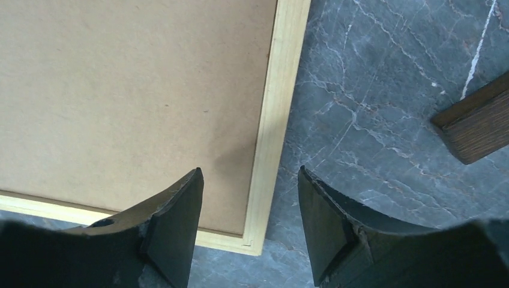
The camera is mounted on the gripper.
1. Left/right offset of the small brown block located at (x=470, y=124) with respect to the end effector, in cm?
right 11.7 cm
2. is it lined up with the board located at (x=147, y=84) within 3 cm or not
nope
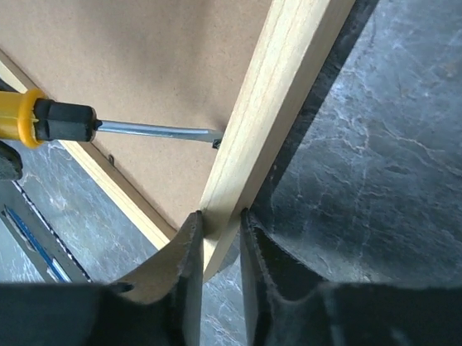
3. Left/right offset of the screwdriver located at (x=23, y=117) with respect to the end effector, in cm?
left 6.1 cm
